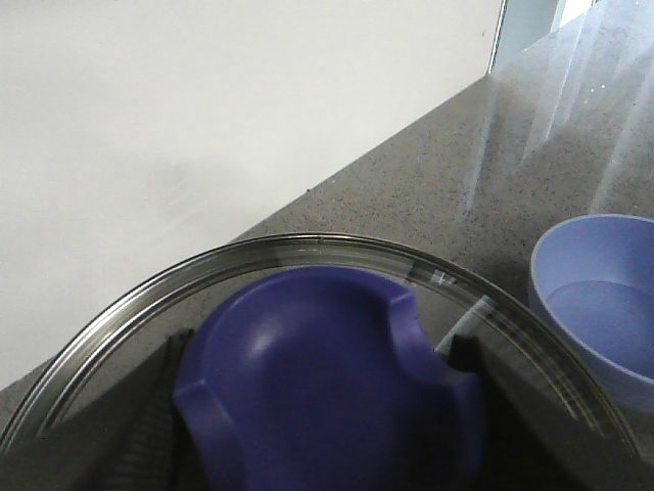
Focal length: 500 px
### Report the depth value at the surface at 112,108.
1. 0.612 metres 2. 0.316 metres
2. 0.316 metres

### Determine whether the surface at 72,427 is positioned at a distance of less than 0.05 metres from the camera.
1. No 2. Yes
1. No

